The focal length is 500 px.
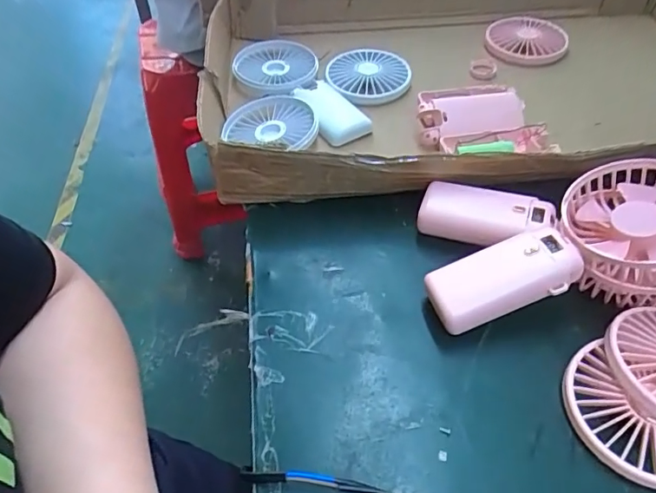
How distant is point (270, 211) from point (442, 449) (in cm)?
22.4

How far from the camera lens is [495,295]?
12.42 inches

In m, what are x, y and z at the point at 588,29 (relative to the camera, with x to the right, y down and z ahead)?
(0.335, -0.278, 0.648)

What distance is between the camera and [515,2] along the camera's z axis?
0.615 m

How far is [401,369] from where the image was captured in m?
0.322

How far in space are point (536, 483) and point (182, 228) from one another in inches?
43.44

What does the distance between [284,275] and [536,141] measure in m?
0.252

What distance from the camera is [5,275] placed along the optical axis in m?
0.280

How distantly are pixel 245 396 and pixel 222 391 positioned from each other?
0.057m

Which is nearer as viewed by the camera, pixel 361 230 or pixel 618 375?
pixel 618 375

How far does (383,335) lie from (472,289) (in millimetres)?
65

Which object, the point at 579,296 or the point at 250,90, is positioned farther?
the point at 250,90

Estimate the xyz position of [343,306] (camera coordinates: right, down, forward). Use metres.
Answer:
(0.011, 0.042, 0.353)

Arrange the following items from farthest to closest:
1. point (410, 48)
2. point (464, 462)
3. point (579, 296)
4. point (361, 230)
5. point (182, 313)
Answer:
point (182, 313), point (410, 48), point (361, 230), point (579, 296), point (464, 462)

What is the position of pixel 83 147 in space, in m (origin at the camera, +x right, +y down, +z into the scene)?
(-0.730, -0.297, 1.508)

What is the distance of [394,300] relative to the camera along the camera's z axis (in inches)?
14.01

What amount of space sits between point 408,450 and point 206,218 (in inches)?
41.85

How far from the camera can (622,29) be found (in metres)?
0.655

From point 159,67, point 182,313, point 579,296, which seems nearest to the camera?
point 579,296

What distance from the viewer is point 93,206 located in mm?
1503

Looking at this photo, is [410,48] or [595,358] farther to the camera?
[410,48]

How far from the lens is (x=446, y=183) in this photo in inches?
15.44

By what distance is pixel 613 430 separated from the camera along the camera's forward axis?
10.89 inches
